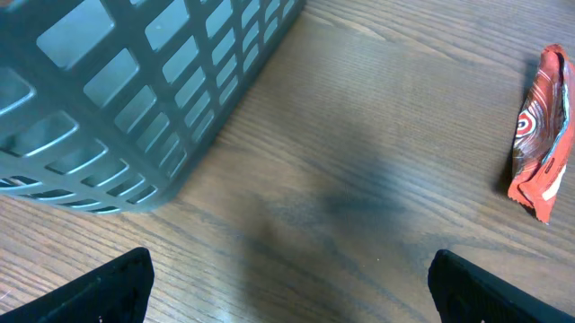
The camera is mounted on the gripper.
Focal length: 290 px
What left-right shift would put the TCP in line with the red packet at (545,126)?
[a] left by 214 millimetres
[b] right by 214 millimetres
[b]

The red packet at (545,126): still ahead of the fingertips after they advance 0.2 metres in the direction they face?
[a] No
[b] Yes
[a]

